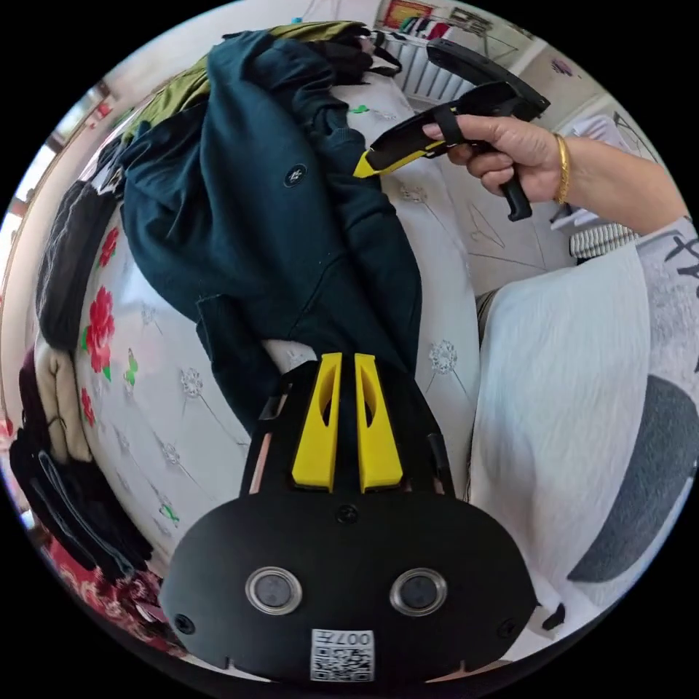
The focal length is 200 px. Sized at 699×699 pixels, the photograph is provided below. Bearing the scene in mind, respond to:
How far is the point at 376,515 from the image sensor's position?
0.149 feet

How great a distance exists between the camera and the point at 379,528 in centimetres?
4.2

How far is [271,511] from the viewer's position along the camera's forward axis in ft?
0.147

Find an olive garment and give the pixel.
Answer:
[175,95]

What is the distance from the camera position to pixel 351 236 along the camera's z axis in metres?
0.124

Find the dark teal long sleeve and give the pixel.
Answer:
(277, 240)

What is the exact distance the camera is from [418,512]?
0.149 feet

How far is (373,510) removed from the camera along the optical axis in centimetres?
4.7

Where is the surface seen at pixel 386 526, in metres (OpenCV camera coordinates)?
(0.009, 0.045, 0.043)

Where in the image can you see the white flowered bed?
(445, 306)

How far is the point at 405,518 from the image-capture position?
44mm

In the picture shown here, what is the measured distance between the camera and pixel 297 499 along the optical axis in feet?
0.160
